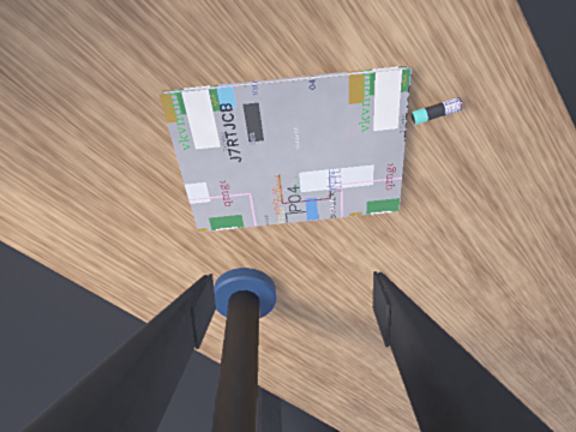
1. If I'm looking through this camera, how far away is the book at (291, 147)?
~41.3 centimetres
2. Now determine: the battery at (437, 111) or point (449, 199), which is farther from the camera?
point (449, 199)
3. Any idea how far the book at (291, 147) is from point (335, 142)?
~4.8 centimetres
